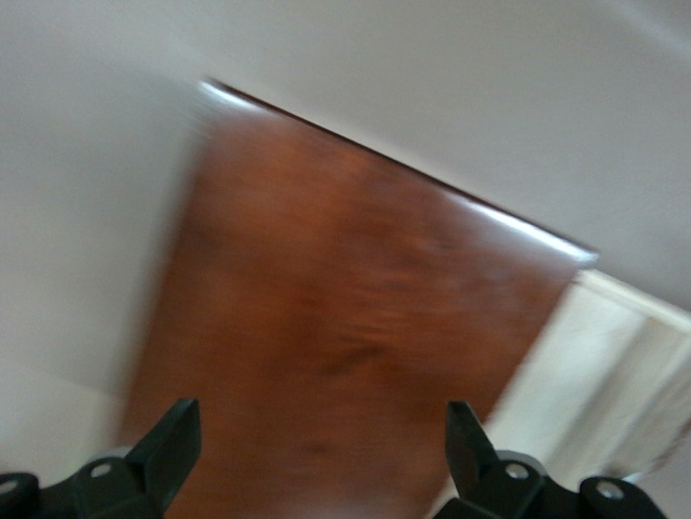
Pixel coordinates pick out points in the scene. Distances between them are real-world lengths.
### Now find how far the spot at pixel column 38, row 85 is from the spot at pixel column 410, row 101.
approx 39.1 cm

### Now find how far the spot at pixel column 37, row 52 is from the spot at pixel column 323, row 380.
approx 44.5 cm

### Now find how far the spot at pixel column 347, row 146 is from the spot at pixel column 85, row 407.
approx 51.3 cm

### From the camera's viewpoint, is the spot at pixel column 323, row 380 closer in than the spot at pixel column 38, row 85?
Yes

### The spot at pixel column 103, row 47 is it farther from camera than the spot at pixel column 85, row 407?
No

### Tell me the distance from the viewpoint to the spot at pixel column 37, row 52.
Looks like 42.7 cm.

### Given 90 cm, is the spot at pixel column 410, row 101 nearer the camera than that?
Yes

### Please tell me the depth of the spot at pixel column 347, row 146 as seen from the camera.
25.2 cm or so.

